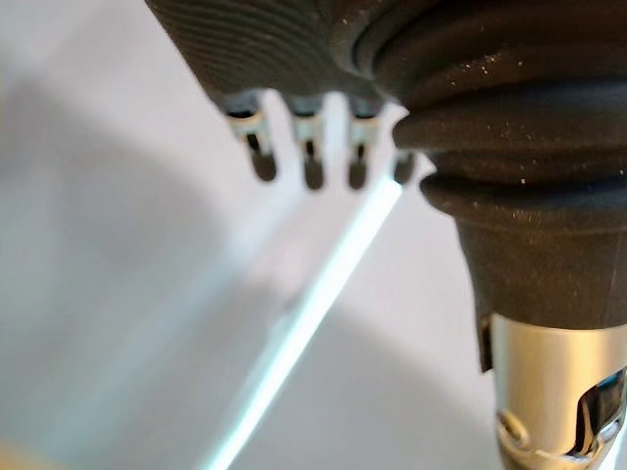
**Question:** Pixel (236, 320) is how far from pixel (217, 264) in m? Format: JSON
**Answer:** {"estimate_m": 0.103}

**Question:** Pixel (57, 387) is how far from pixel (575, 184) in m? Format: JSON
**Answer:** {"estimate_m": 0.585}

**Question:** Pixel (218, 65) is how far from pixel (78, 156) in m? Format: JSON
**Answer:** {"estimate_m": 0.452}

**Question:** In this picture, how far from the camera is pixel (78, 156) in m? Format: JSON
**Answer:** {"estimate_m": 0.437}

